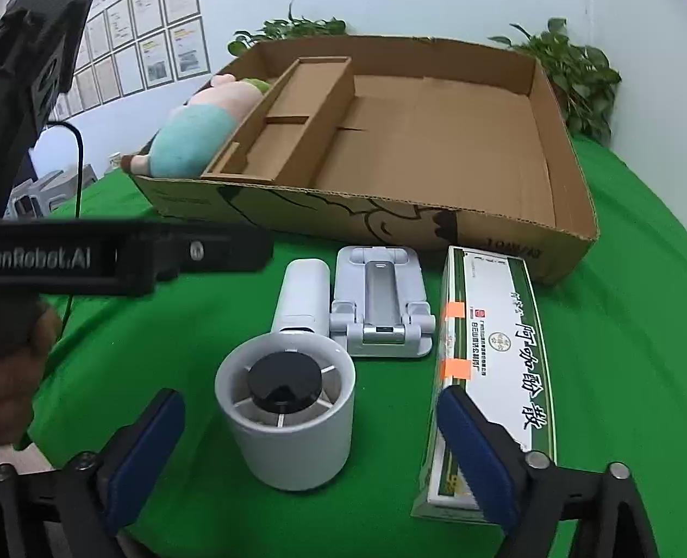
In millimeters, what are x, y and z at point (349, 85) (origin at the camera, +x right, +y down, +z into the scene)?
(14, -261, 397)

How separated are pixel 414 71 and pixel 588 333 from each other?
42.6 cm

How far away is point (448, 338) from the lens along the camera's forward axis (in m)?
0.166

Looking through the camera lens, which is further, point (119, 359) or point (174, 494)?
point (119, 359)

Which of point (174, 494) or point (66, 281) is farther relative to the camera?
point (174, 494)

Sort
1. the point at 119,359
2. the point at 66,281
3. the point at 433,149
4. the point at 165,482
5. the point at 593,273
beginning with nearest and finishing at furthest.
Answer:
1. the point at 66,281
2. the point at 165,482
3. the point at 119,359
4. the point at 593,273
5. the point at 433,149

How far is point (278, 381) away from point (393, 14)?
1323mm

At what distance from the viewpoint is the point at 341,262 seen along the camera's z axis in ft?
0.825

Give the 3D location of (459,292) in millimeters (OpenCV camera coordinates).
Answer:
(70, 7, 192)

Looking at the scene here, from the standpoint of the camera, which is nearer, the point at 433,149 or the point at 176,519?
the point at 176,519

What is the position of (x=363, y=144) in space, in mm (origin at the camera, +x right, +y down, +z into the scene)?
(25, -154, 359)

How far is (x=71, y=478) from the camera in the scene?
4.7 cm

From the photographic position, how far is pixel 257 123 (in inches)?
13.47

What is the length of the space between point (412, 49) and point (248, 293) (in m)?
0.421

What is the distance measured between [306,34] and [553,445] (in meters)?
1.251

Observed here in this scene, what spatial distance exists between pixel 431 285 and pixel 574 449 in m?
0.156

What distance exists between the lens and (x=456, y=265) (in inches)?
8.29

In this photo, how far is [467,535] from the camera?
11.4 cm

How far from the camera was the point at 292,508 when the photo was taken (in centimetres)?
13.0

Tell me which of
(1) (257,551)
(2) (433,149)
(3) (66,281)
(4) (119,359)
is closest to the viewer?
(3) (66,281)

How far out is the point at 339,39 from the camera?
0.420 meters

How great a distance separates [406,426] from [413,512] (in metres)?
0.050

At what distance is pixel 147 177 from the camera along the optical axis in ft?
0.937
